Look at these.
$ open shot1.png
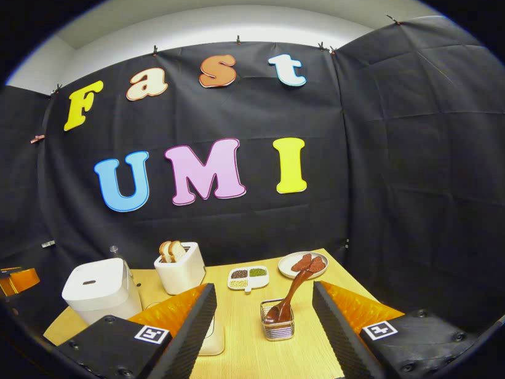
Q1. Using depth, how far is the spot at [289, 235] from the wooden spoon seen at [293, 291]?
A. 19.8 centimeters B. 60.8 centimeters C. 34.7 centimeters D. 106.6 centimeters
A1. B

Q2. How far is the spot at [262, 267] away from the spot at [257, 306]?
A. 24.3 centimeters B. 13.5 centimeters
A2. A

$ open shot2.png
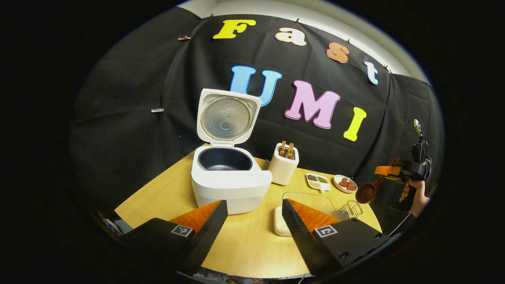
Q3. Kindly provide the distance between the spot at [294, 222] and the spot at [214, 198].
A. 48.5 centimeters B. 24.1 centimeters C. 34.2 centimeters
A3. B

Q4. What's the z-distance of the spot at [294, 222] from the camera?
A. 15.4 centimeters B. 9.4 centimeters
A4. B

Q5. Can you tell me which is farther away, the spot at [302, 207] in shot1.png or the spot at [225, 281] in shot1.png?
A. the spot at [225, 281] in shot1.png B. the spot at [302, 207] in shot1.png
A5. B

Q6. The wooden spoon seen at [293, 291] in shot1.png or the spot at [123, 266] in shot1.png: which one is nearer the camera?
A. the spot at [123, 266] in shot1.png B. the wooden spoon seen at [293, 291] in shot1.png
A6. B

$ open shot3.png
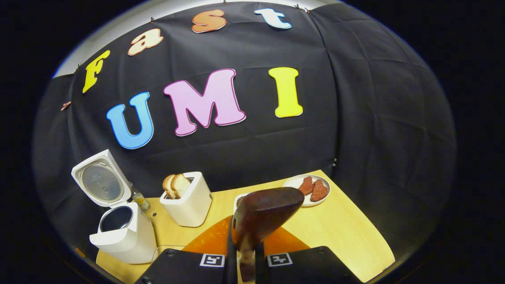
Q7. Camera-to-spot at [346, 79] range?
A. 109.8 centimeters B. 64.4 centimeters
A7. B

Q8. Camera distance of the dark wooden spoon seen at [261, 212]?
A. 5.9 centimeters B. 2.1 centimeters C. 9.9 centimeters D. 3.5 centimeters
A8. A

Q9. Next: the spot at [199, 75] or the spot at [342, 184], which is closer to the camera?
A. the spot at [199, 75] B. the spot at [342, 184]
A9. A

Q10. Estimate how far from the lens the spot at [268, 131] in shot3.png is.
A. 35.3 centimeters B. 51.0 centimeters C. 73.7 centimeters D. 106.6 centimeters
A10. C

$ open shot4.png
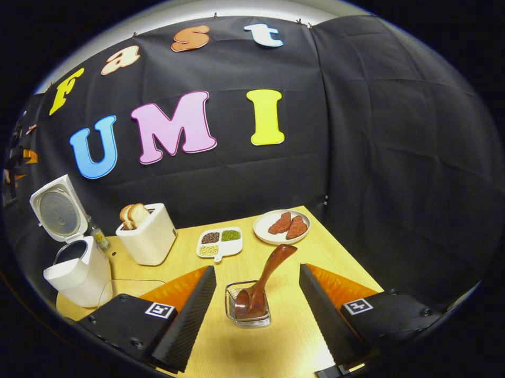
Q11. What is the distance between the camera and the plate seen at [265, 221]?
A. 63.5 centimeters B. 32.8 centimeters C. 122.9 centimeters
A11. A

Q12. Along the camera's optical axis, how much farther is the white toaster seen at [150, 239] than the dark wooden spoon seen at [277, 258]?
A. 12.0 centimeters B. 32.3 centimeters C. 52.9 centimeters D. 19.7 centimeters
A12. D

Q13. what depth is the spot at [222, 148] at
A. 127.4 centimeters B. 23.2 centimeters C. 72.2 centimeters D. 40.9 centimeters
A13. C

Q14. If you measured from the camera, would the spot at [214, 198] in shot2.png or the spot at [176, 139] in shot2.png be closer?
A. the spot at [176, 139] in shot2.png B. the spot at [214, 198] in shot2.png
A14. B

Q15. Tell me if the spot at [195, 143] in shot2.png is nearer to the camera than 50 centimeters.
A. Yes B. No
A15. B

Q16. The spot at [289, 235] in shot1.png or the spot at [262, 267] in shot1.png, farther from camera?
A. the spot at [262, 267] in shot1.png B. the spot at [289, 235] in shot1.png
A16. B

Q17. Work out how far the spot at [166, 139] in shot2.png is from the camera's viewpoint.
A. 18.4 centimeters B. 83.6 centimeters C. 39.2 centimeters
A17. B

